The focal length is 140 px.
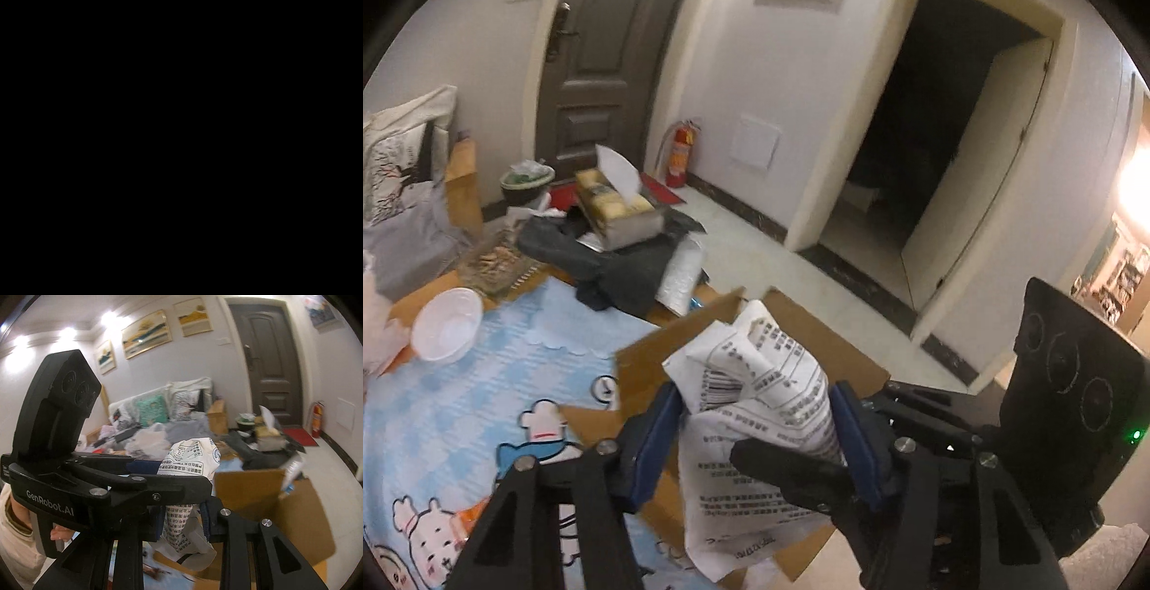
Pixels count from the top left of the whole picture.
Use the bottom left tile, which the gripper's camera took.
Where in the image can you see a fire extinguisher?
(317, 419)

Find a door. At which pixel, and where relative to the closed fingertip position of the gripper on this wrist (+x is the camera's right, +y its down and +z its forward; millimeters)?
(269, 363), offset (1223, -1233, 1231)

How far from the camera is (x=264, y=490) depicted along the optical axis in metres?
0.204

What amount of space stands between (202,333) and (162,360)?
0.667 m

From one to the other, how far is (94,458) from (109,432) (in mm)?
2100

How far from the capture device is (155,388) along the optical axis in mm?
1848

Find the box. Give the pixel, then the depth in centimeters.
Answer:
[261,487], 20.4 centimeters

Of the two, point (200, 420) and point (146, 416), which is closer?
point (200, 420)

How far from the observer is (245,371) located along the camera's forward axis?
1394mm

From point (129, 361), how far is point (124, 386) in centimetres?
43.3

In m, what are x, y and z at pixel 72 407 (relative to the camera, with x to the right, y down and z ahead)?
(-0.072, -0.029, 0.069)

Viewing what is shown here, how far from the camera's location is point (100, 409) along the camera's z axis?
2158 millimetres

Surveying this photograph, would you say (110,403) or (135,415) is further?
(110,403)

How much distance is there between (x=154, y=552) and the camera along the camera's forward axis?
0.883 ft

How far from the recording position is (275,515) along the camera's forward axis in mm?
210

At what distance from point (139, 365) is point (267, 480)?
216.4 centimetres

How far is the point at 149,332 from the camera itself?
1.435m

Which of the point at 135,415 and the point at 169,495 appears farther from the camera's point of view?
the point at 135,415

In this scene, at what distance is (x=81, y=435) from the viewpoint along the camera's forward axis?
1.686 metres

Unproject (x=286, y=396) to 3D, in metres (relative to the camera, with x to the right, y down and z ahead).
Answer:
(1.537, -0.772, 1.492)
